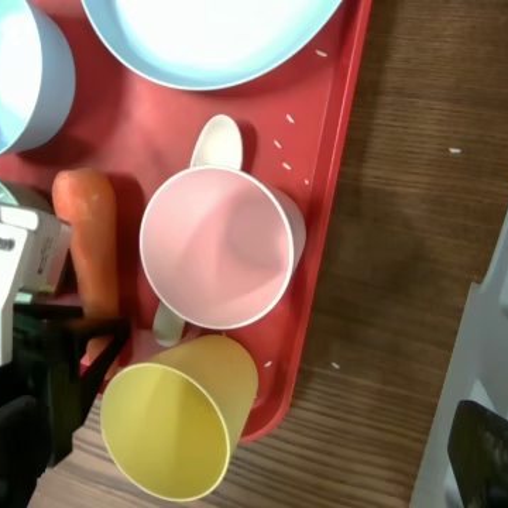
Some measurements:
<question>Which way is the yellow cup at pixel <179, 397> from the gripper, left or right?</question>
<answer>left</answer>
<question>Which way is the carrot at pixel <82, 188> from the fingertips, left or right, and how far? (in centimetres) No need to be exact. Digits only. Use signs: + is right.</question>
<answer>-10</answer>
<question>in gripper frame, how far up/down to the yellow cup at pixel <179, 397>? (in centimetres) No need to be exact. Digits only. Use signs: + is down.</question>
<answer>14</answer>
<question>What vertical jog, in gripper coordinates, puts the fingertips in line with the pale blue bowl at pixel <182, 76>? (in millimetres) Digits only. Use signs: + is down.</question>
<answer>-53</answer>
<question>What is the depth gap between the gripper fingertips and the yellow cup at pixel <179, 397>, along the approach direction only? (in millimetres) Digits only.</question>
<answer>163</answer>
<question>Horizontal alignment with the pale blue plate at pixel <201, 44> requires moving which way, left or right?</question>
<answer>left</answer>
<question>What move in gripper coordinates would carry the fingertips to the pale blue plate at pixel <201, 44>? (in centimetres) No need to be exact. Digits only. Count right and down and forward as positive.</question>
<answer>-3, -7, 24</answer>
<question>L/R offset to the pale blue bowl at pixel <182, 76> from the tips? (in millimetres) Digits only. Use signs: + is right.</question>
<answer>-40</answer>
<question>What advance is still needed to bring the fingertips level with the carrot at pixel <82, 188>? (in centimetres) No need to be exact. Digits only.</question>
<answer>20</answer>
